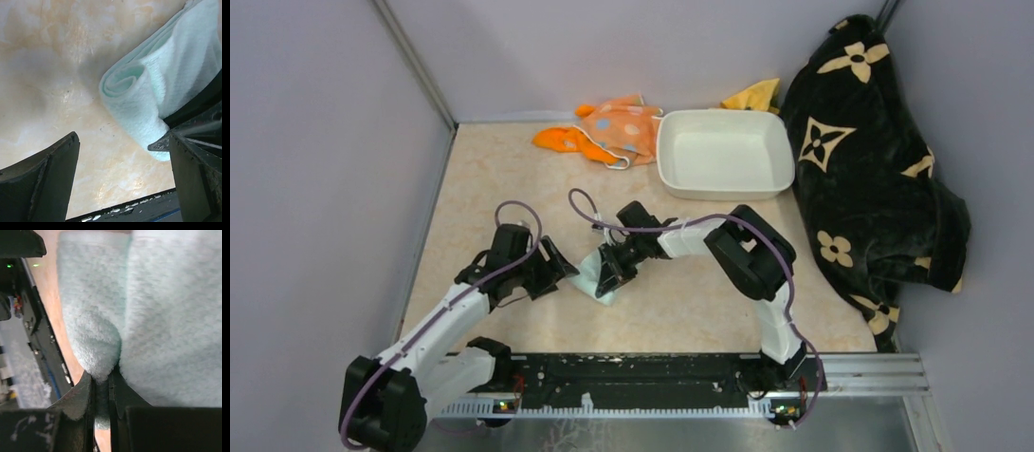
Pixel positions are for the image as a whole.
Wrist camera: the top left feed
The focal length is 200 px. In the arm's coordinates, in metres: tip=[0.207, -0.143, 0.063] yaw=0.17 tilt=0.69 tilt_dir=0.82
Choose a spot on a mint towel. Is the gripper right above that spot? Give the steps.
Mint towel: pixel (169, 64)
Spot straight below the gripper: (91, 109)
Error right in the image ≈ 0.079 m
Error up in the image ≈ 0.036 m
Image right, in the arm's axes = (cos(yaw), sin(yaw)) = (cos(0.17), sin(0.17)) = (0.986, 0.169)
Image up, in the arm's axes = (-sin(yaw), cos(yaw)) = (-0.169, 0.986)
Move = error right * image right + error up * image up = 0.079 * (0.986, 0.169) + 0.036 * (-0.169, 0.986) = (0.072, 0.049) m
New position = tip + move = (0.207, -0.143) + (0.072, 0.049) = (0.279, -0.094) m
Distance to move = sqrt(0.072^2 + 0.049^2) = 0.087 m
Lined up (within 0.02 m)? 0.087 >= 0.02, so no
